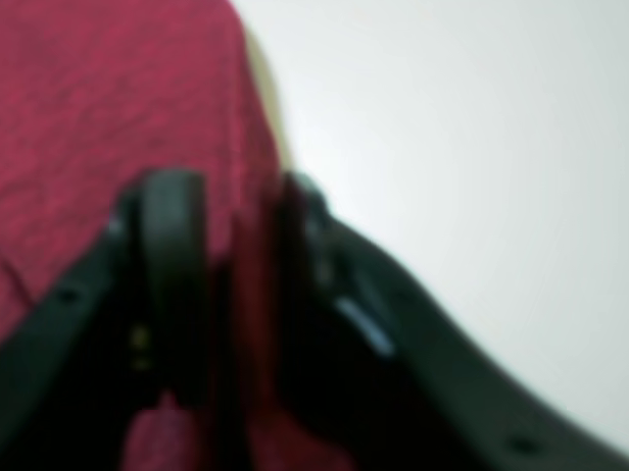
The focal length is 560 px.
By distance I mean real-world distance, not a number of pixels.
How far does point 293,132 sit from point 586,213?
2.36 inches

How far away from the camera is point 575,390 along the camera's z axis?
93 mm

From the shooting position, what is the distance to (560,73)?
11.8 cm

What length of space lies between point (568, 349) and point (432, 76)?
6.2 cm

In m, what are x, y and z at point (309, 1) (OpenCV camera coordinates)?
(-0.002, -0.059, 0.144)

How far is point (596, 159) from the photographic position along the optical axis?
109mm

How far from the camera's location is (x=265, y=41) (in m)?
0.14

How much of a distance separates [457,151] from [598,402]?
51 mm

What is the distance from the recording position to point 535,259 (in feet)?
0.34

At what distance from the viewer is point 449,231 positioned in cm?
10.9

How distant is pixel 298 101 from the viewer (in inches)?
5.16

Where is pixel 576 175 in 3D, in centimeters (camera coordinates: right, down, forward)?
(4.7, -1.1, 10.8)

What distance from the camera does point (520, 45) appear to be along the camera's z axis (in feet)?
0.40

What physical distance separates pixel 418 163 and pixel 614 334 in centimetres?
4.6

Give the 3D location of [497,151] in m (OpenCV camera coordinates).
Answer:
(0.035, -0.016, 0.114)

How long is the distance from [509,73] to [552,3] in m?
0.02

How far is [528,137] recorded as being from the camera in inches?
4.48
